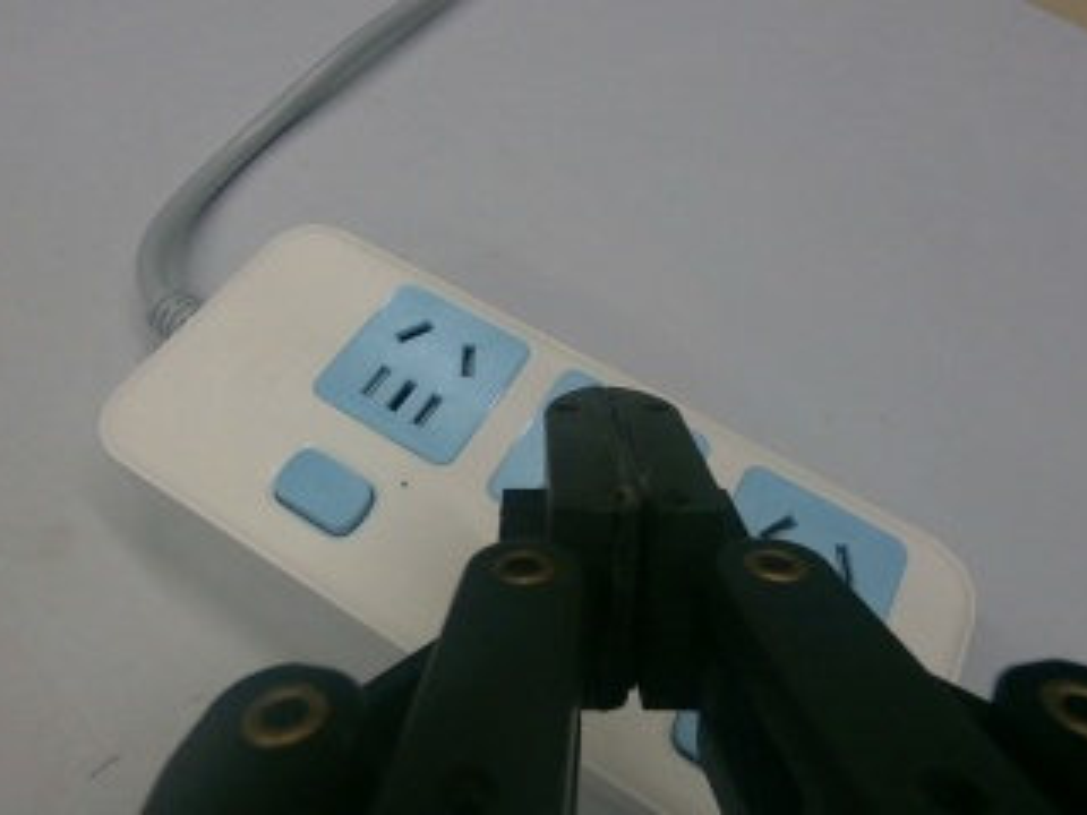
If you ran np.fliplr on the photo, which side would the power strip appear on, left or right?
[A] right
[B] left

[A]

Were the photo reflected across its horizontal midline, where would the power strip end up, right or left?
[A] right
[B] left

[B]

